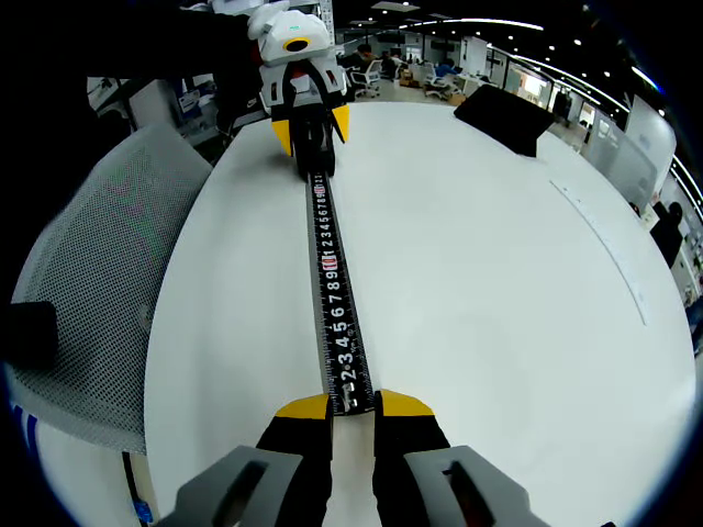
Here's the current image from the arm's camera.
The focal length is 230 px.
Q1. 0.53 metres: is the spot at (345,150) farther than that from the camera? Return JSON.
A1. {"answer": false}

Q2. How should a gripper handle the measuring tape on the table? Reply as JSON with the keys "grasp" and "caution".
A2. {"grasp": "pinch the free end gently between the fingertips", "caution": "keep the strip straight and avoid creasing it or letting it snap back"}

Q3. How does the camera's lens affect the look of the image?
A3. It is a wide, fisheye-like view that bends straight edges and darkens the corners.

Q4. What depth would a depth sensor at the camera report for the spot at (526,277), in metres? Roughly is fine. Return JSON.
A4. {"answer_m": 0.16}

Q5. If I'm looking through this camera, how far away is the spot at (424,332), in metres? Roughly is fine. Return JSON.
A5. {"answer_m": 0.14}

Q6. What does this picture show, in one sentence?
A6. A gripper with yellow-marked fingers is at the near end of a black measuring tape stretched across a white table, with another gripper-like device at the far end and an office in the background.

